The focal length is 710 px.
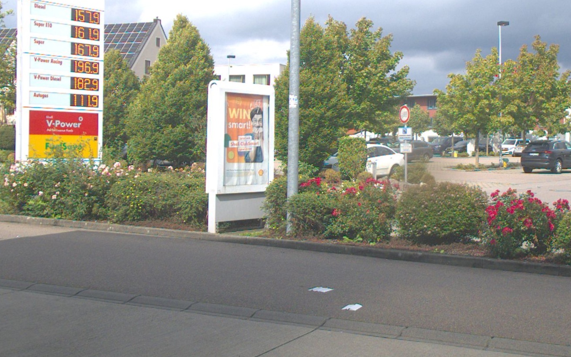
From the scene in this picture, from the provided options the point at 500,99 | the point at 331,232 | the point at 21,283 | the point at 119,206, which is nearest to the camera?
the point at 21,283

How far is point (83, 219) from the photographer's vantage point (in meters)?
14.6

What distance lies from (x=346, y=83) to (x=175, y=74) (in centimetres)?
832

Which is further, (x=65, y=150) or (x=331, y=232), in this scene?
(x=65, y=150)

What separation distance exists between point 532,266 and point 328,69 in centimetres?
1887

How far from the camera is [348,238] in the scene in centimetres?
1108

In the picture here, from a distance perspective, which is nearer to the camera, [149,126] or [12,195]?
[12,195]

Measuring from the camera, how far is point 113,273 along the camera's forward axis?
29.4ft

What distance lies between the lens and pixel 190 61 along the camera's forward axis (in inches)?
1316

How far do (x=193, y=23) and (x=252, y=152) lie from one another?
21.8m

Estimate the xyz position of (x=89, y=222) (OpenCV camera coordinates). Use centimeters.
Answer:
(-373, 80, 1391)

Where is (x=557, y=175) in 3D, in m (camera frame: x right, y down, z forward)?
(12.82, -0.12, 32.52)

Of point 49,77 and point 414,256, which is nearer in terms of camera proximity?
point 414,256

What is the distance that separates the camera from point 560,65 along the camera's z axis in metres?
41.4

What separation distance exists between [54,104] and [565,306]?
546 inches

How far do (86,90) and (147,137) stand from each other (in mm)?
15510

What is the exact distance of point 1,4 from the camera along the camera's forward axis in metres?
62.1

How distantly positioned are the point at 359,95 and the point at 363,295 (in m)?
22.5

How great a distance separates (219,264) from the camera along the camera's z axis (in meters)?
9.57

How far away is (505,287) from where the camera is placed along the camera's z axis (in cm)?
782

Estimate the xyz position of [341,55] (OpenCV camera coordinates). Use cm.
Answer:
(245, -517, 3101)

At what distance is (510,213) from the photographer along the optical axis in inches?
368

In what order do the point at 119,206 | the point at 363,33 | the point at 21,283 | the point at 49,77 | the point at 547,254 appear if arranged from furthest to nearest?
the point at 363,33, the point at 49,77, the point at 119,206, the point at 547,254, the point at 21,283
